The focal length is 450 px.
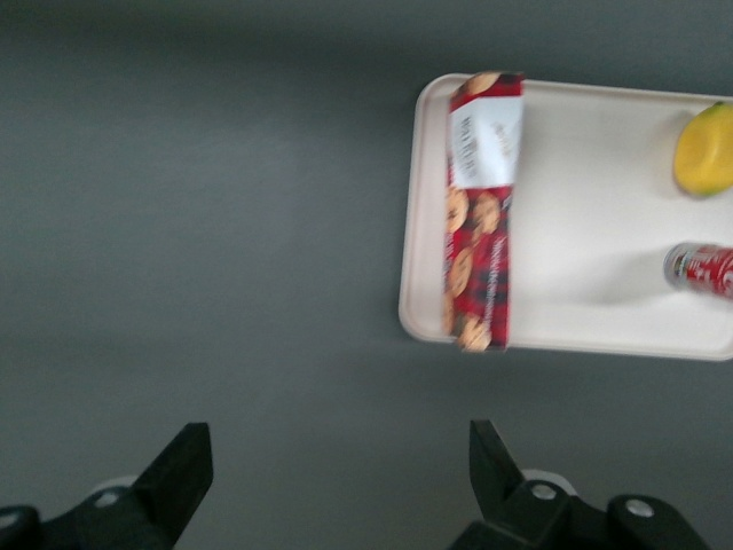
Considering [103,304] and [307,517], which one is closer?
[103,304]

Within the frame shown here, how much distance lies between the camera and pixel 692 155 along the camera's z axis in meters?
0.43

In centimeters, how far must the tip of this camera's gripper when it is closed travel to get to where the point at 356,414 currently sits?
34.1

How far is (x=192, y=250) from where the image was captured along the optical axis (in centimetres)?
46.6

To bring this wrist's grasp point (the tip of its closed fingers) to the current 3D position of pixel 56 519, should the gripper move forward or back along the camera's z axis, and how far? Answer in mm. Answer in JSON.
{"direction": "back", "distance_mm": 58}

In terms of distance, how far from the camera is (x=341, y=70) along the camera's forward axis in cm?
44.2

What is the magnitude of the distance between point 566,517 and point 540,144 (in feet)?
1.39

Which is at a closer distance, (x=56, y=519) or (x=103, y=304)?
(x=56, y=519)

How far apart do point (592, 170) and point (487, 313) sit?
0.21 meters

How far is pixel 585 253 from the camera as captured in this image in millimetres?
467

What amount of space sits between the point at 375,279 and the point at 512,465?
360 millimetres

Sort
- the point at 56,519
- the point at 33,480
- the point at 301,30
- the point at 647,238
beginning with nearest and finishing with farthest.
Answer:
the point at 56,519 → the point at 301,30 → the point at 647,238 → the point at 33,480

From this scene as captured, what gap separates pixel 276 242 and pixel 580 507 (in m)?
0.40

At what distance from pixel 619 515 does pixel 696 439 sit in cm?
52.7

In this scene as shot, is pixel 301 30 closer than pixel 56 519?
No

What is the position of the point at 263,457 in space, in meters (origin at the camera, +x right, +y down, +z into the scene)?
(-0.119, 0.199, 0.499)

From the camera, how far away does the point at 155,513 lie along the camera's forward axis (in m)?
0.11

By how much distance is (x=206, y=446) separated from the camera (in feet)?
0.48

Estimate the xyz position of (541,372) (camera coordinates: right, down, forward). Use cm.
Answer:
(18.8, 10.1, 48.5)

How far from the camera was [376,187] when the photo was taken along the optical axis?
1.502 ft

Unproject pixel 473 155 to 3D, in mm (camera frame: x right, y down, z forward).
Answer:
(85, -103, 364)

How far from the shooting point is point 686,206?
46.0cm

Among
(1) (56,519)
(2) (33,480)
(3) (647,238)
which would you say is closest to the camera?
(1) (56,519)

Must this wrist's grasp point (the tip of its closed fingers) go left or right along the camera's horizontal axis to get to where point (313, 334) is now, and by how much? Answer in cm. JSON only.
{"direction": "left", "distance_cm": 4.9}

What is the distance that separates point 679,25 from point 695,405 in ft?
1.30

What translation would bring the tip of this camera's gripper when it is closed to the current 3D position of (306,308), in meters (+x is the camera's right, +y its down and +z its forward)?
(-0.055, -0.023, 0.311)

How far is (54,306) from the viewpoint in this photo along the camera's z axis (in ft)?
1.55
